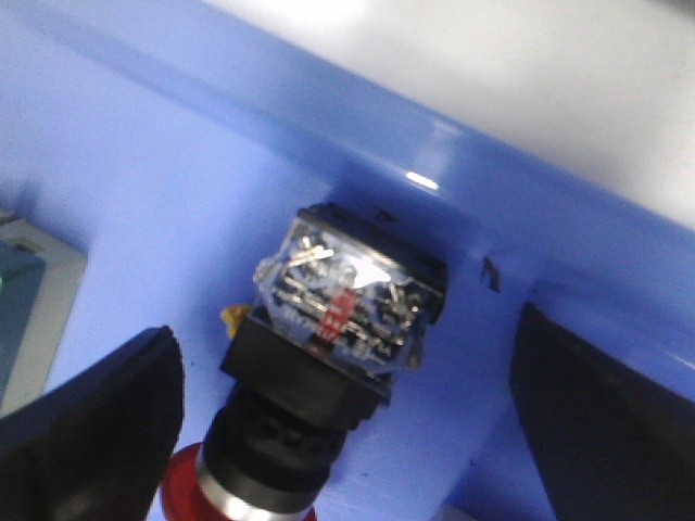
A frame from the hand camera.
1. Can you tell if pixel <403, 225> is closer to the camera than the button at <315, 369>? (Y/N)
N
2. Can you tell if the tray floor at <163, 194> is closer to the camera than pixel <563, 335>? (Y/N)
N
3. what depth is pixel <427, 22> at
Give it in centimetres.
12.5 cm
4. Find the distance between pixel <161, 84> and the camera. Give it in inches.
5.2 in
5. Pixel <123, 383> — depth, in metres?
0.087 m
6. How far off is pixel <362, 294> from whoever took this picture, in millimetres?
105 mm
